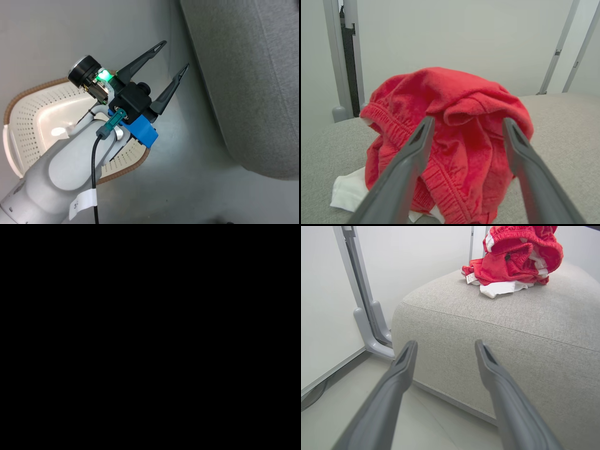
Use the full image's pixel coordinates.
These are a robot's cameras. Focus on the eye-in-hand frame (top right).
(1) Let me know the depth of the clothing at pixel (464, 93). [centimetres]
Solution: 12.4 centimetres
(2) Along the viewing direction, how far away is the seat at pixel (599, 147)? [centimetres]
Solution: 32.7 centimetres
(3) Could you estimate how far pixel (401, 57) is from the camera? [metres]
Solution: 0.634 metres
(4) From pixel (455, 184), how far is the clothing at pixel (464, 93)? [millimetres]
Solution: 65 millimetres
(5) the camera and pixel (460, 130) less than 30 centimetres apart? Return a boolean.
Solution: true
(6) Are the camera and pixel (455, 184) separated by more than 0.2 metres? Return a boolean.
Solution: false
